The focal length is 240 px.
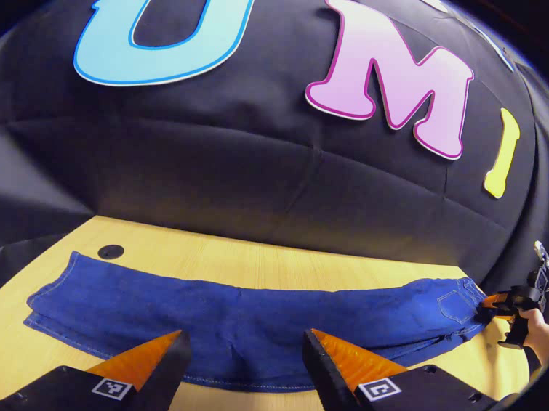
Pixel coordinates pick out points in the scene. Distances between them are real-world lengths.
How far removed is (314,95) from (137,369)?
0.353 m

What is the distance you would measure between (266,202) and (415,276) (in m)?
0.386

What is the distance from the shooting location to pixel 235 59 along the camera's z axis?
0.821 ft

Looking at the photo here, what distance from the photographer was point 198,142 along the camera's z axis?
12.34 inches

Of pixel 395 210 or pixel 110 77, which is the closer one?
pixel 110 77

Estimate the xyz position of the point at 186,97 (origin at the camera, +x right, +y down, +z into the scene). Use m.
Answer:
(-0.114, -0.173, 0.273)

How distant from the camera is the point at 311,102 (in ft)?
0.937

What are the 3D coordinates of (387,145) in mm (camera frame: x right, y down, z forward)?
(176, -109, 322)

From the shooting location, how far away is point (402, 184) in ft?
1.183

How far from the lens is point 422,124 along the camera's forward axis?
291 mm

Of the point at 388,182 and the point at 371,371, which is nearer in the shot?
the point at 371,371

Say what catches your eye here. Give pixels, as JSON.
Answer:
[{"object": "cuffs", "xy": [49, 306]}]

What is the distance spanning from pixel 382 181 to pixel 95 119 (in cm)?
47.8

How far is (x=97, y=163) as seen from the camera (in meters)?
0.308

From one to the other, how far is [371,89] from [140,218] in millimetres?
457

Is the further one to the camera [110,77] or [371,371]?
[110,77]

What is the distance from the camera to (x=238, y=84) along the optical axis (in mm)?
272

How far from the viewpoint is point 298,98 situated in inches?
11.23
